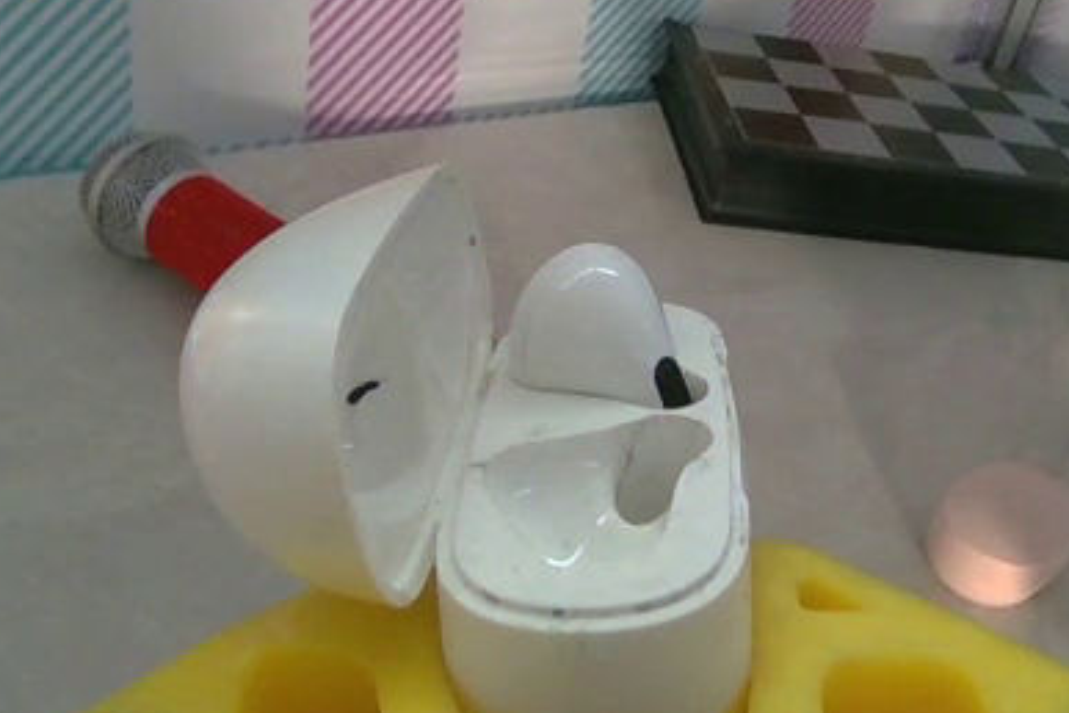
Rotating the image by a half turn, which half holds the charging case at (371, 443), left or right?

right

The charging case at (371, 443) should sit in the middle of the final image. Trimming is not allowed, only adding canvas: which side, right or left?

left

